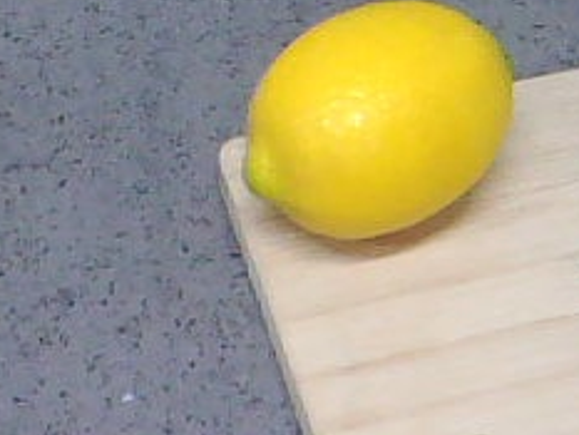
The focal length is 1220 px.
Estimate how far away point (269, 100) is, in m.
0.347
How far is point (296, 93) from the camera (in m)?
0.342
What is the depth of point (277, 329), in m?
0.363
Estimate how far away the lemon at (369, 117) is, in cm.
35.8
